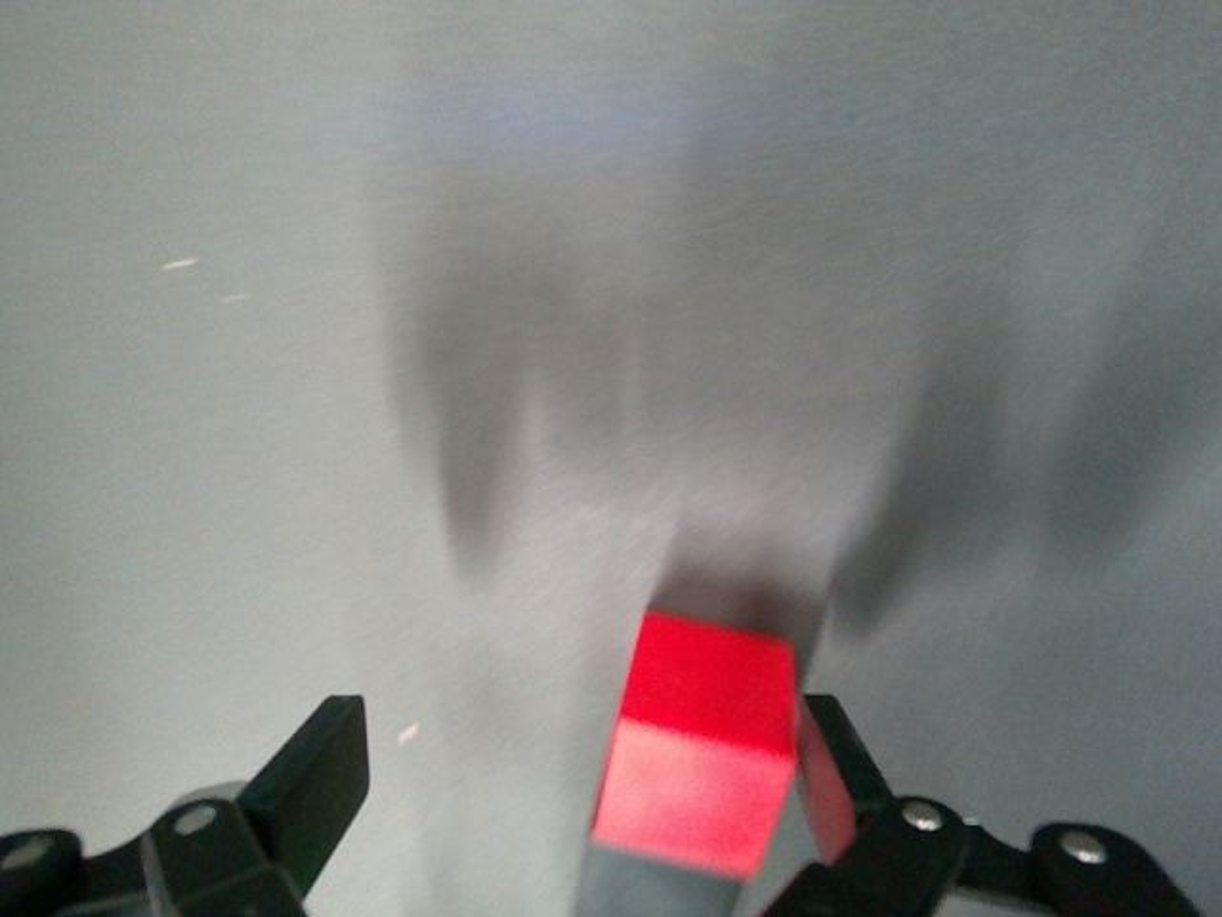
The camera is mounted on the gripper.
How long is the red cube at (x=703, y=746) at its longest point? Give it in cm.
4.8 cm
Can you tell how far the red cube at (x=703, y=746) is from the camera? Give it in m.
0.136 m
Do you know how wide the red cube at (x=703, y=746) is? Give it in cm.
3.3 cm
